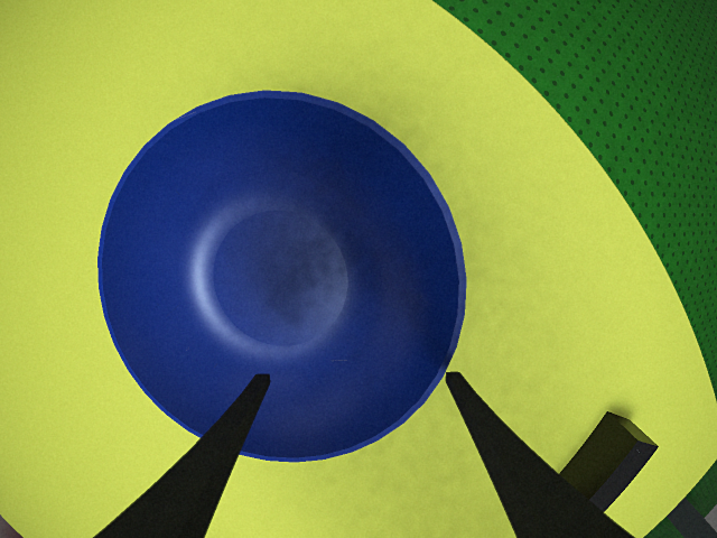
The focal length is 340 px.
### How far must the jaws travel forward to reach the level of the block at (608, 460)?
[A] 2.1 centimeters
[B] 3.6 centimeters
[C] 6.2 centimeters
[A]

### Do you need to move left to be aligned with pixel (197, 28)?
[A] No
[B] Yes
[B]

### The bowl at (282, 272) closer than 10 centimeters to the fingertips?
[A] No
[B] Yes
[B]

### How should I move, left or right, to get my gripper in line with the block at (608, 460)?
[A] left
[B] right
[B]

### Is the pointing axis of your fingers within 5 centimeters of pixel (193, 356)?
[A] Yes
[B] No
[B]

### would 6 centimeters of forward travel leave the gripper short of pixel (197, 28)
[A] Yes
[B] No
[B]

